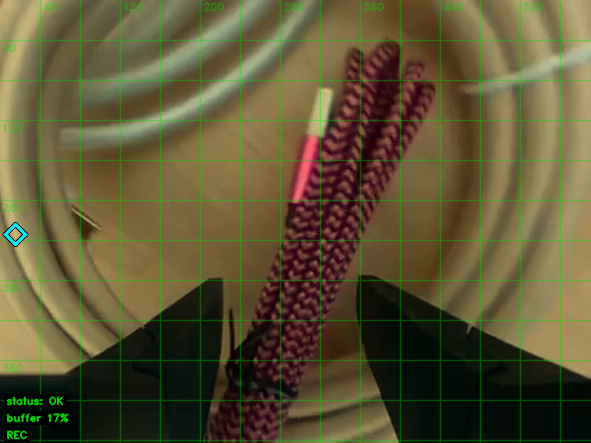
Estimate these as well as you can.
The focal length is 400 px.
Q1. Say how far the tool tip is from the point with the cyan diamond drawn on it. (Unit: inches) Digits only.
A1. 2.8

